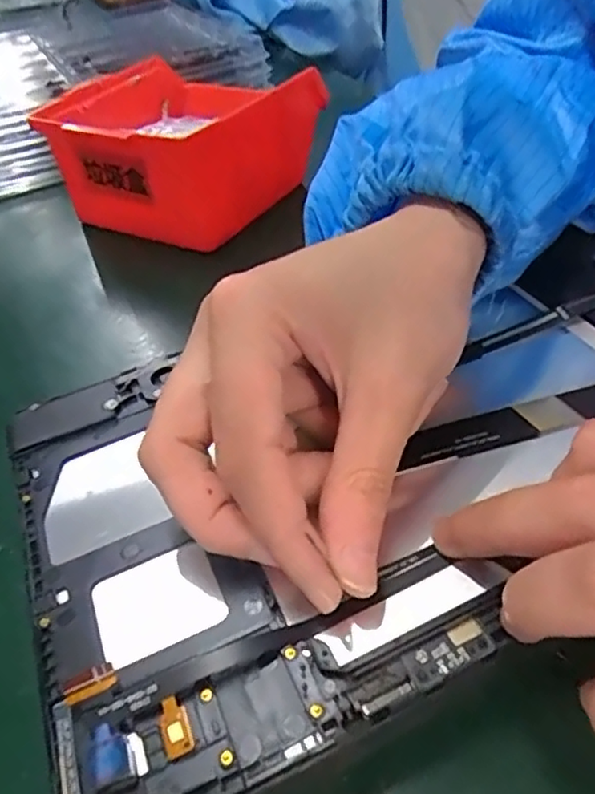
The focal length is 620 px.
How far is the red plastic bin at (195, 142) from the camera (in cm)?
38.9
